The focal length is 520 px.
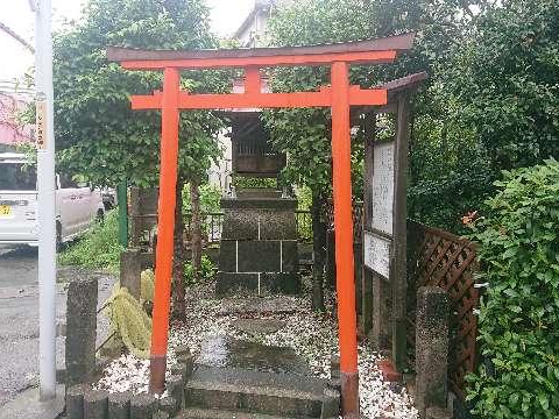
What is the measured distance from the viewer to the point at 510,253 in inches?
156

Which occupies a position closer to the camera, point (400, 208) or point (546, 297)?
point (546, 297)

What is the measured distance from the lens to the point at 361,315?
751 centimetres

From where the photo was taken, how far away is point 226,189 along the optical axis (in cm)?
1721

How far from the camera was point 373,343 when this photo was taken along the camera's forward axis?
22.2 ft

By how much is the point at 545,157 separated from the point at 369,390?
3.34m

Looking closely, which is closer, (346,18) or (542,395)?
(542,395)

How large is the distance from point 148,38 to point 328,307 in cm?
487

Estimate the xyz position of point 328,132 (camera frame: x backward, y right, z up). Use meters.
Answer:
(-7.15, 0.67, 1.05)

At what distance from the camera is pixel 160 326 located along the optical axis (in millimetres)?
5316

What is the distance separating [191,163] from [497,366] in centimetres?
441

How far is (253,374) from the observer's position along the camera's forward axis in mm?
5649

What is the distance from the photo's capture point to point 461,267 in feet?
16.8

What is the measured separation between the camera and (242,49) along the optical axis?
16.7 ft

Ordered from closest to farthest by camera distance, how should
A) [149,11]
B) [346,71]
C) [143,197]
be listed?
[346,71] → [149,11] → [143,197]

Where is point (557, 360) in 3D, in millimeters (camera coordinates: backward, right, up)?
(-3915, 2029, -1104)

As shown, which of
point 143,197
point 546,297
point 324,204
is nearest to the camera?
point 546,297

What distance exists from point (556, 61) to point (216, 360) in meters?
5.07

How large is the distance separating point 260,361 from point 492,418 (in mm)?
2772

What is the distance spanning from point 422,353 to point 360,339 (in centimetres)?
235

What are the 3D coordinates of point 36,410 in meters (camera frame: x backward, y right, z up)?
(-5.19, -2.46, -2.03)

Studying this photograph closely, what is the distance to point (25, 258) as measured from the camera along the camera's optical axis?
13.4 meters

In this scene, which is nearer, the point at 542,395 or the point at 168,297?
the point at 542,395
